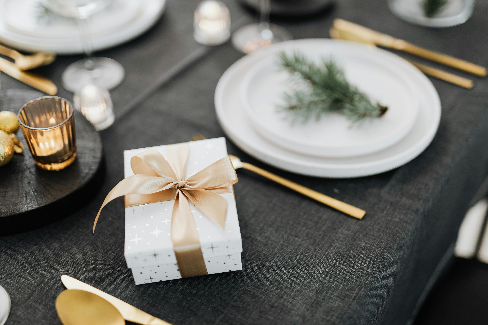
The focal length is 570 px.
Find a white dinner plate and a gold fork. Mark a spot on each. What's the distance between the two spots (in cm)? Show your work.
White dinner plate: pixel (312, 163), depth ≈ 60.3 cm
Gold fork: pixel (295, 185), depth ≈ 61.2 cm
Gap in the image plane ≈ 2.9 cm
Depth gap = 61.2 - 60.3 = 0.9 cm
Distance = √(gap in the image plane² + depth gap²) = √(2.9² + 0.9²) = 3.0 cm
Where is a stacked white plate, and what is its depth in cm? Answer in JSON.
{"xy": [332, 130], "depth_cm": 65.0}
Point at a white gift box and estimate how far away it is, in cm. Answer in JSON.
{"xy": [158, 225], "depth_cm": 52.0}
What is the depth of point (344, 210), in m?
0.59
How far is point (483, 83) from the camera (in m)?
0.73
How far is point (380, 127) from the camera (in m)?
0.65
